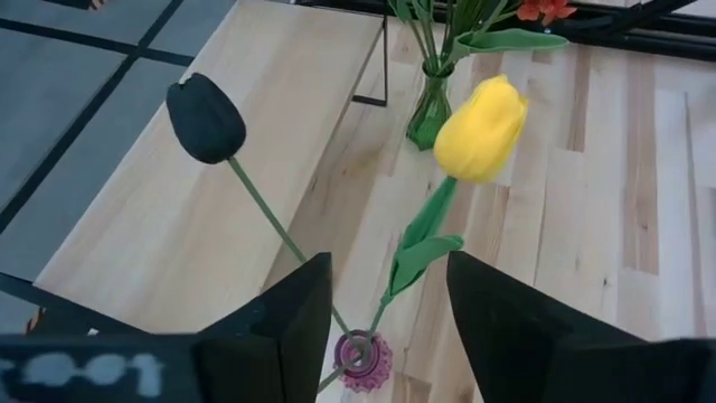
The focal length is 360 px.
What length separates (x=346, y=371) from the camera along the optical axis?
0.357m

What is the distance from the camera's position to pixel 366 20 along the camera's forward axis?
0.429 meters

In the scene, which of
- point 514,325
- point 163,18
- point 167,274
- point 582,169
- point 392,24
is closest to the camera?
point 514,325

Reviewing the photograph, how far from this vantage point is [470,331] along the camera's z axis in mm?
89

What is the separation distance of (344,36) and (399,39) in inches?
9.14

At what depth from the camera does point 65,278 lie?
0.305m

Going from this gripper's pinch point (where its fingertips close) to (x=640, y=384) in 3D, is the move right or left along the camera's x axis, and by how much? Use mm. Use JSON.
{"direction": "right", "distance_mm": 24}

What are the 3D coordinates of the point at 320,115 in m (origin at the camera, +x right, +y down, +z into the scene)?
(-0.040, -0.090, 0.365)

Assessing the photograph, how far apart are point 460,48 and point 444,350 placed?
0.309 metres

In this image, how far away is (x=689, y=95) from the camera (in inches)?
20.48

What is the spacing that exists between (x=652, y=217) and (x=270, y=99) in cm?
47.9

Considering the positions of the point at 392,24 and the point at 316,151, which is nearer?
the point at 316,151

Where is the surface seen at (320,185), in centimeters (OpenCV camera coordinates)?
(-5.5, -2.7, 50.0)

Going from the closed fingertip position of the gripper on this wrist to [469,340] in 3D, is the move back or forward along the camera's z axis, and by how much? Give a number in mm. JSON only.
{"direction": "back", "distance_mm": 19}

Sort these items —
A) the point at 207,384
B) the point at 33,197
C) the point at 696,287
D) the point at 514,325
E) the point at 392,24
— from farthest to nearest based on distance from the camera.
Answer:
the point at 33,197
the point at 392,24
the point at 696,287
the point at 514,325
the point at 207,384

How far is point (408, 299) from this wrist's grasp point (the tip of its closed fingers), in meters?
0.329

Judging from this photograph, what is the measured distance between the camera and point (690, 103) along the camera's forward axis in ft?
1.687

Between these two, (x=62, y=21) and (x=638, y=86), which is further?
(x=62, y=21)

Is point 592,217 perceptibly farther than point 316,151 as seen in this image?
Yes

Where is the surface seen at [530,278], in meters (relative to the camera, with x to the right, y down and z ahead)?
(0.200, 0.086, 0.423)

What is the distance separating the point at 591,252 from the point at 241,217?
1.313 ft

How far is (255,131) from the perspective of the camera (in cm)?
36.2

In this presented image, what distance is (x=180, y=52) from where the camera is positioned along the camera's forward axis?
1890mm

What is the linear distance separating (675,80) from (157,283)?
0.726 m

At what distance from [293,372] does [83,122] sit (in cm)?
215.3

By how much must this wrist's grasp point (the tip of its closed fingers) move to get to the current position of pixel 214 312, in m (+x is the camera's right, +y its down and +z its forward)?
(-0.125, 0.066, 0.174)

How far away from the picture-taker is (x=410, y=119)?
0.539 m
